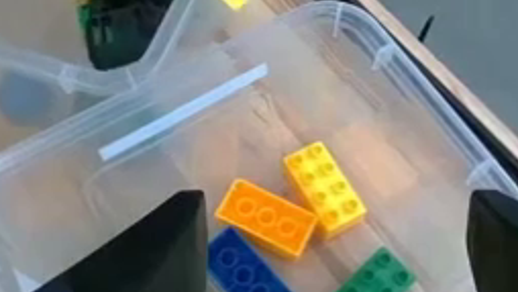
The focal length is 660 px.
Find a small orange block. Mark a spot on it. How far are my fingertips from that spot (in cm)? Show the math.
Where the fingertips would meet: pixel (348, 216), depth ≈ 10.9 cm
Small orange block: pixel (278, 223), depth ≈ 46.2 cm
Ahead = object depth − fingertip depth = 46.2 − 10.9 = 35.3 cm
Right of the fingertips ≈ -1.5 cm
Down from the fingertips ≈ 6.5 cm
Distance = √(ahead² + right² + down²) = √(35.3² + (-1.5)² + 6.5²) = 35.9 cm
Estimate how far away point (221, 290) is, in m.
0.449
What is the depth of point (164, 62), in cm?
42.2
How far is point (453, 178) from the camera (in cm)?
50.1
